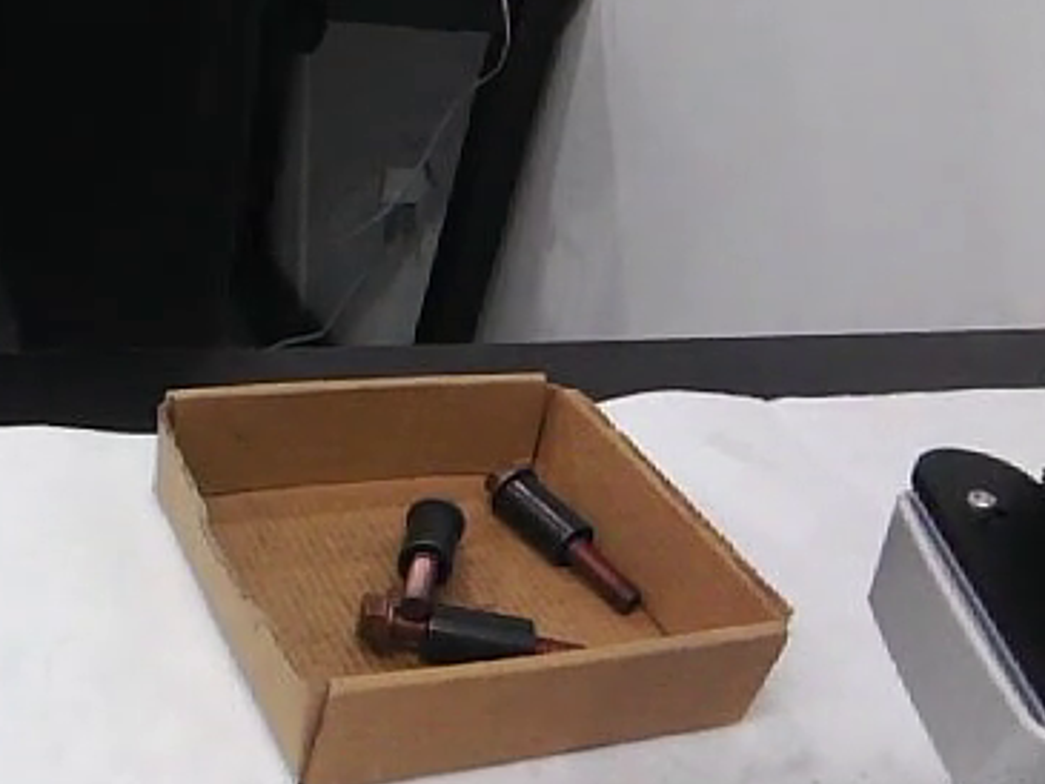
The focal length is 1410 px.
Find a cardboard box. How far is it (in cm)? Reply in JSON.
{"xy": [542, 702], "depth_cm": 39.5}
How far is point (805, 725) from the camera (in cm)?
45.1
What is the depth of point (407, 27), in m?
1.586
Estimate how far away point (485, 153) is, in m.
1.732
